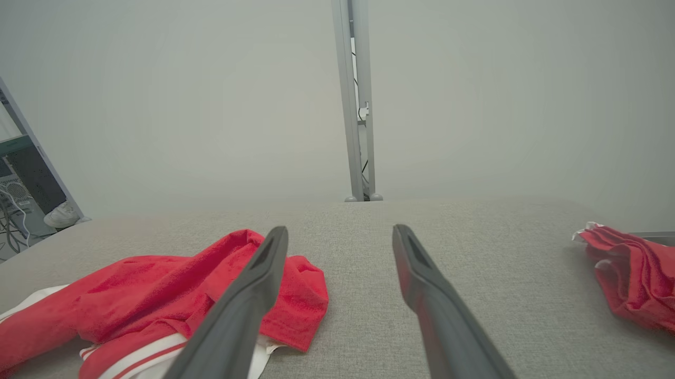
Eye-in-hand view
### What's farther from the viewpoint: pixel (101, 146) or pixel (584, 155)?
pixel (101, 146)

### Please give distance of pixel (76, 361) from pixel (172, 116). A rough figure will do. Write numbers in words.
sixty-five centimetres

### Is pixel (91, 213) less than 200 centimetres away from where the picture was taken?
yep

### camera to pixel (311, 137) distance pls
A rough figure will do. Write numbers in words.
seventy centimetres

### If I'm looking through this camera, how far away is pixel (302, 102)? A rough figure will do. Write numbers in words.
sixty-six centimetres

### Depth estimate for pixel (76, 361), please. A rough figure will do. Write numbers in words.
twenty-four centimetres

